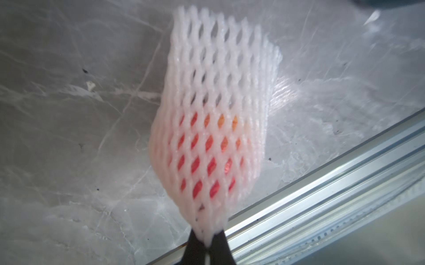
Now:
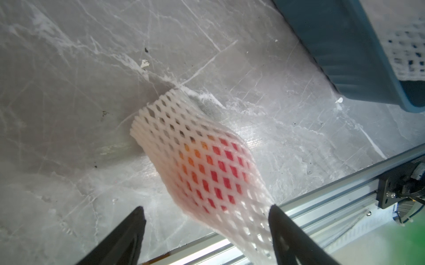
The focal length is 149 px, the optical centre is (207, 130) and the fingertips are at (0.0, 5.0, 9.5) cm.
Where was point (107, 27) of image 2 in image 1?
[39, 65]
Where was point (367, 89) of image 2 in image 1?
out of view
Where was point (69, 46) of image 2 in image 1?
[21, 98]
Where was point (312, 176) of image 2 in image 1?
[344, 135]
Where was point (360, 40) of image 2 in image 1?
out of view
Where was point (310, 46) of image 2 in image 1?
out of view
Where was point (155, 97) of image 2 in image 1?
[117, 114]
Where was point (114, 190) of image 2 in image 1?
[122, 203]
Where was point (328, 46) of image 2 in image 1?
out of view
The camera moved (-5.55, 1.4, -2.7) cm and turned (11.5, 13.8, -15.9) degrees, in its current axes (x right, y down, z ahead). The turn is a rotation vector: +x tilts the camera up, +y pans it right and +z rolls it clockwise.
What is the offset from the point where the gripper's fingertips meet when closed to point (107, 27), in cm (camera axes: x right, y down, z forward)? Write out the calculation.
In image 1: (39, 65)
Lens distortion: small
With the camera's turn undone = (39, 65) rotated by (-11.5, -13.8, 15.9) degrees = (-13, 24)
Parallax in x = -13 − 107 = -120 px
Pixels from centre = -13 − 207 = -220 px
Depth = (focal length × move right − pixels from centre × move ahead) ÷ parallax = (149 × (-5.55) − (-220) × (-2.7)) ÷ (-120) = (-826.95 − 594) ÷ (-120) = -1420.95 ÷ (-120) = 11.8 cm
Right of the camera ≈ -8.0 cm
Down from the camera ≈ -7.7 cm
From the fingertips = (right, down, depth) − fingertips = (-8.0, -7.7, 11.8) − (0.0, 5.0, 9.5) = (-8.0, -12.7, 2.3) cm
Between the fingers? no
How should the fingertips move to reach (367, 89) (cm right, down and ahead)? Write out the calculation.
In image 1: out of view, so can't triangulate
Depth by eye ≈ 14.3 cm
Right of the camera ≈ 15.4 cm
Down from the camera ≈ -3.7 cm
From the fingertips = (right, down, depth) − fingertips = (15.4, -3.7, 14.3) − (0.0, 5.0, 9.5) = (15.4, -8.7, 4.8) cm
Between the fingers? no
